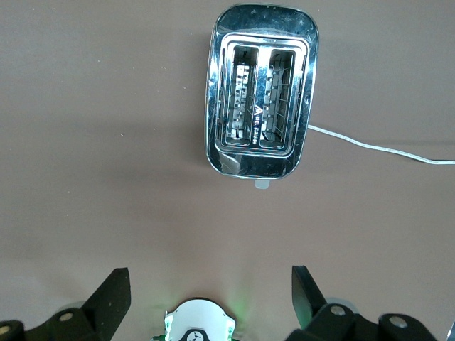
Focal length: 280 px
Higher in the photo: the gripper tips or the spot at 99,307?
the gripper tips
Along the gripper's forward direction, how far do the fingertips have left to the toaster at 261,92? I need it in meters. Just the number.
0.249
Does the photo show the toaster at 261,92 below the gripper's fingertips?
no
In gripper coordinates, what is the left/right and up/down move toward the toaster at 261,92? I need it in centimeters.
5.9 right, then 14.5 up
